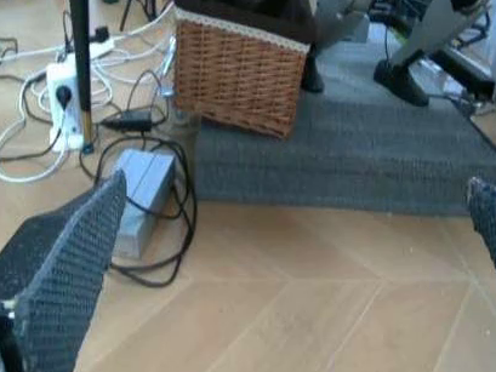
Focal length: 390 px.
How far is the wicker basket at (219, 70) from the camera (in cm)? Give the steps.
Physical size ≈ 28.6 cm
Opposite edges: (177, 59), (298, 91)
Size in pixels = √((298 - 177)² + (91 - 59)²) = 125 px
Distance = focal length × physical size / size in pixels = 390 × 28.6 / 125 = 89.2 cm
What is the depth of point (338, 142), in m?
0.99
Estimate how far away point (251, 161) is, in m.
0.94
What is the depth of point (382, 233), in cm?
94.2
